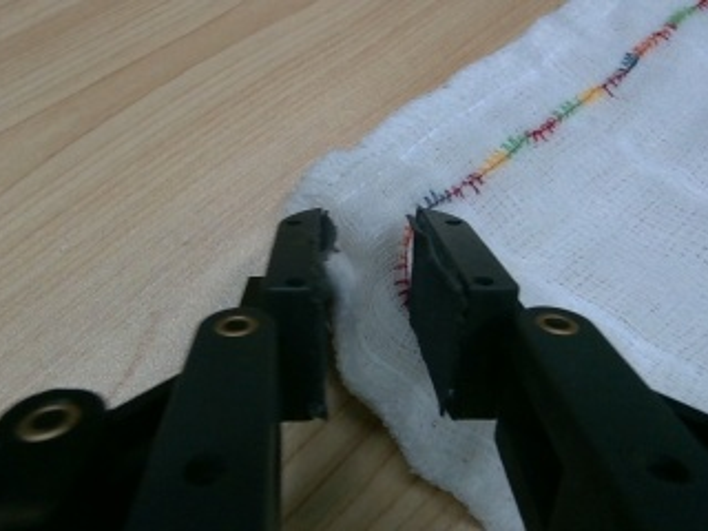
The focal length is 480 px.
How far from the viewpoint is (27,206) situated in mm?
115

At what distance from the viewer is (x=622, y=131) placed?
0.14 m

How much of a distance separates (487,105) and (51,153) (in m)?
0.12

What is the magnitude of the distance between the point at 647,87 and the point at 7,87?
0.19 m

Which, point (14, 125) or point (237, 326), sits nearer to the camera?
point (237, 326)

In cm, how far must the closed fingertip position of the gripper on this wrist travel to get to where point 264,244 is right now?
2.9

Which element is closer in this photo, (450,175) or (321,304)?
(321,304)

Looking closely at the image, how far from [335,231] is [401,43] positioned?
0.08 metres

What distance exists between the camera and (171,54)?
0.14 m

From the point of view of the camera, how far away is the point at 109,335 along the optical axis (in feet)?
0.34

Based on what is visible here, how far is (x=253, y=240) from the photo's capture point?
0.12m

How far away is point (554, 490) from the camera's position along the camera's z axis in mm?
62

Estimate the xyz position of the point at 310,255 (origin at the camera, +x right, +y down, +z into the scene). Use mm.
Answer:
(-8, -2, 86)

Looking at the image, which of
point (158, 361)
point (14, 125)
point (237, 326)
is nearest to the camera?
point (237, 326)

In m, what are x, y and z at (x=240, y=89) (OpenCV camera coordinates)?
(-0.033, -0.051, 0.138)

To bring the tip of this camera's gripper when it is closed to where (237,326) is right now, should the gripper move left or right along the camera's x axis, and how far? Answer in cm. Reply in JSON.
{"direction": "left", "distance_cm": 2.4}

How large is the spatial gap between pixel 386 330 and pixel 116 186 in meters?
0.08

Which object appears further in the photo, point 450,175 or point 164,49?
point 164,49

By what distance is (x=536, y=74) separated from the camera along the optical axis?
5.88 inches

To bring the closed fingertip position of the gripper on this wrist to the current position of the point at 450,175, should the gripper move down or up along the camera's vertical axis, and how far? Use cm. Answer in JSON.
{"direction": "up", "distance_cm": 2.4}

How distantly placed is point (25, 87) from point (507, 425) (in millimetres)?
150

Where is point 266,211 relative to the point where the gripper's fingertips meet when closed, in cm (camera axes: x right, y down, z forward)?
(-2.8, -1.6, 0.9)

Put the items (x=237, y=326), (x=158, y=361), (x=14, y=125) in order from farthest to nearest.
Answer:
(x=14, y=125), (x=158, y=361), (x=237, y=326)

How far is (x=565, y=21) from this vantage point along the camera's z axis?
0.530 ft

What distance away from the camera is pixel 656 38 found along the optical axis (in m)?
0.16

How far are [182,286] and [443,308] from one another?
61 mm

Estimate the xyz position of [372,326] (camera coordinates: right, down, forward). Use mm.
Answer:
(4, 12, 97)
